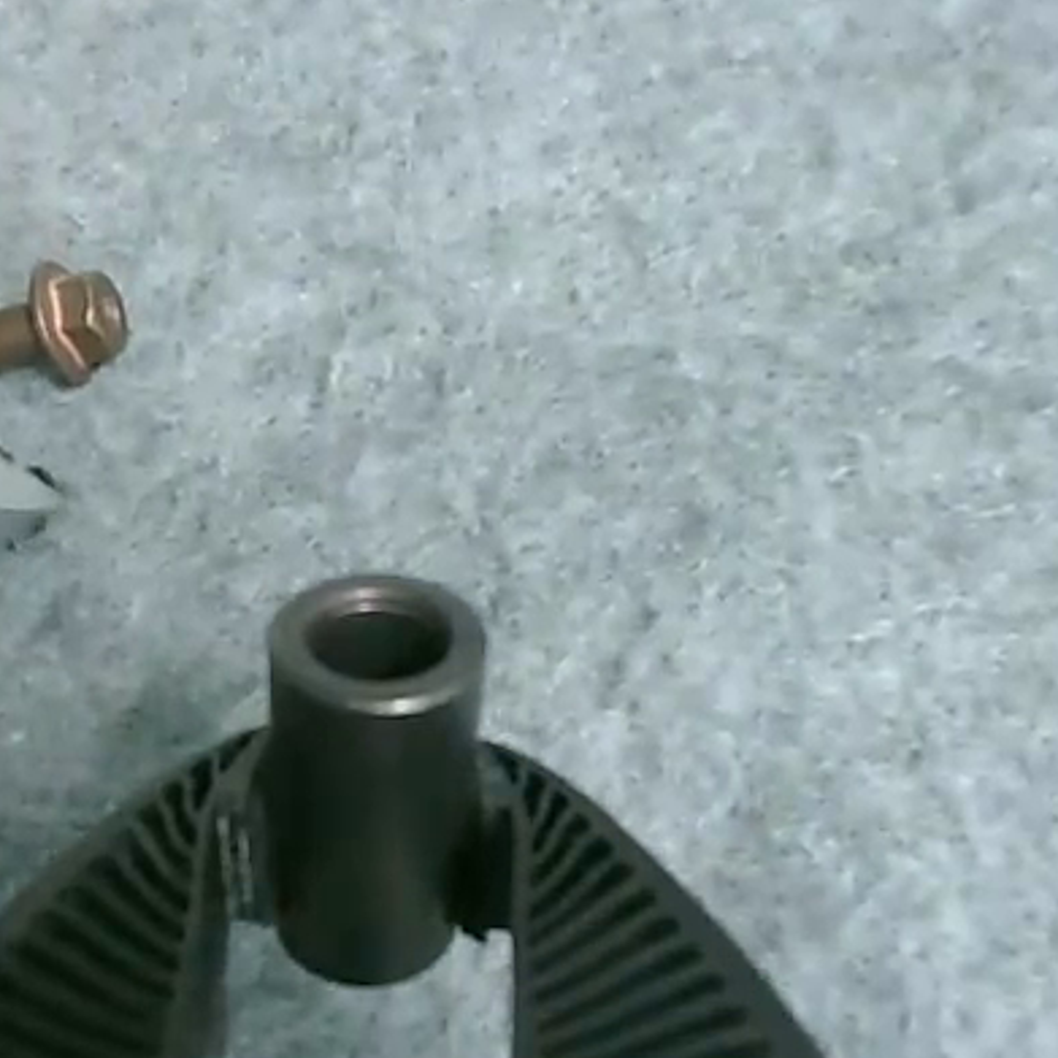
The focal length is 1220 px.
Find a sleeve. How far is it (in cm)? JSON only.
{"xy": [372, 753], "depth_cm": 10.4}
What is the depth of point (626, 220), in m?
0.208
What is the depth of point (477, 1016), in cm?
15.6
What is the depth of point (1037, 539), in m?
0.171
